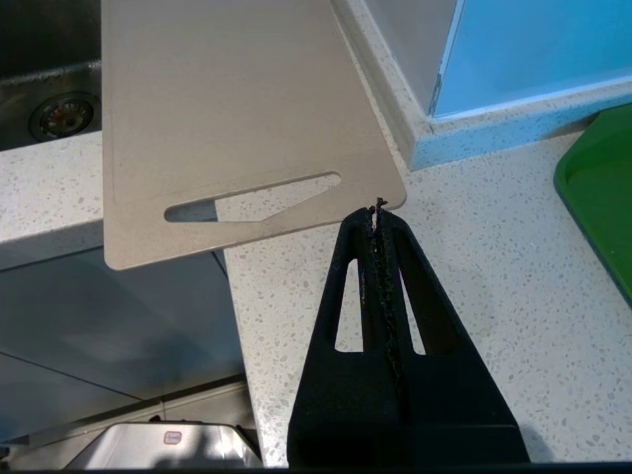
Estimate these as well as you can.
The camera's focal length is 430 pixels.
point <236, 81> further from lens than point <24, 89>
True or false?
false

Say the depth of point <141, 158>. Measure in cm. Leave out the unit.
38.1

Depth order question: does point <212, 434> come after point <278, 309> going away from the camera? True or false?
true

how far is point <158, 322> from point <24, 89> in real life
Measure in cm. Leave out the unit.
47.6

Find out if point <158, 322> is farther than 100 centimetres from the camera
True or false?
false

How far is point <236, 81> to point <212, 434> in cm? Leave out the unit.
69.3

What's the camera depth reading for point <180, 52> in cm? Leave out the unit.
44.1

